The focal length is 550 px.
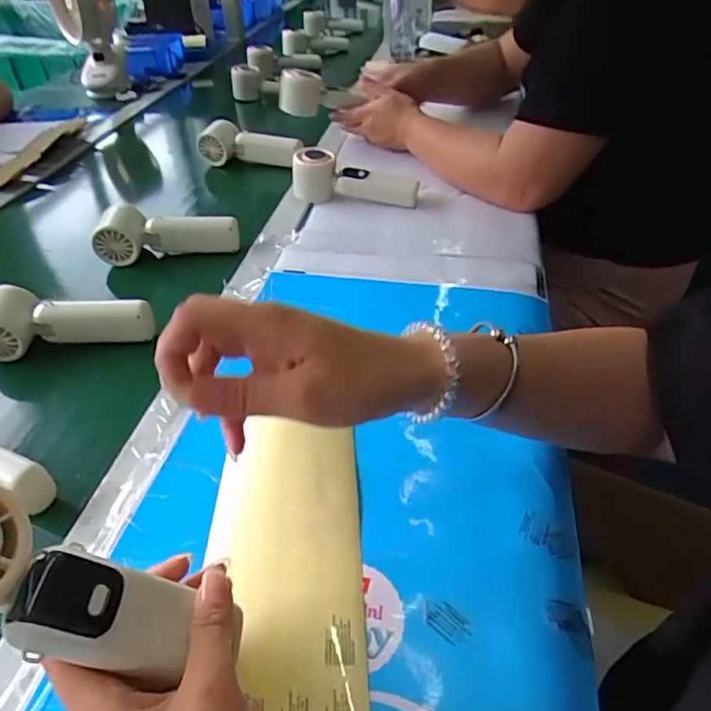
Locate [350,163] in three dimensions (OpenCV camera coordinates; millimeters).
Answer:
(-7, -258, 732)

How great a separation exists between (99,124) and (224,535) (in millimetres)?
1175

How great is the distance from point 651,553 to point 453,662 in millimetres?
879

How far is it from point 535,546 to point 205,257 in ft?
1.61

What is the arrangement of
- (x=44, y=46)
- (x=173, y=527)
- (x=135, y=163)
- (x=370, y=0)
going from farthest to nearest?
(x=370, y=0)
(x=44, y=46)
(x=135, y=163)
(x=173, y=527)

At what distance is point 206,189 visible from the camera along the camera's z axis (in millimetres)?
894

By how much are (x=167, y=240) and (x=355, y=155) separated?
29.0 centimetres

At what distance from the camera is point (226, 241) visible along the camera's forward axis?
649 millimetres

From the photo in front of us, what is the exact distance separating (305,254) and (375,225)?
105 millimetres

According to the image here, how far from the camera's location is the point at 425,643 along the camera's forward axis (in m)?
0.31

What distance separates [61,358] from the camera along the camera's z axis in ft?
1.75

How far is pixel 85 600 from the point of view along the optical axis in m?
0.24

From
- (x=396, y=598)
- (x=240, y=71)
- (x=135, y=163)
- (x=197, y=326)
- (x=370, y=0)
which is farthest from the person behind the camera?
(x=370, y=0)

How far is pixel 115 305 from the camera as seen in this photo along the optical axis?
0.51m

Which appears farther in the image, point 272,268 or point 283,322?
point 272,268

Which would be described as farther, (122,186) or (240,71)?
(122,186)

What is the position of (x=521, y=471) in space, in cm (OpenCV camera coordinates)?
(11.6, 8.1, 39.0)

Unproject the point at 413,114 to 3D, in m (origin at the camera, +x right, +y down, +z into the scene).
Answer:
(0.085, -0.359, 0.809)

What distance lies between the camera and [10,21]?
2.00 metres

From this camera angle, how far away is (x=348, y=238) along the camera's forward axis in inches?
25.65

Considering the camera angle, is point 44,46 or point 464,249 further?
point 44,46

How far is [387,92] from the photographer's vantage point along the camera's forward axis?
2.670ft

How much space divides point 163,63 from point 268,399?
50.34 inches
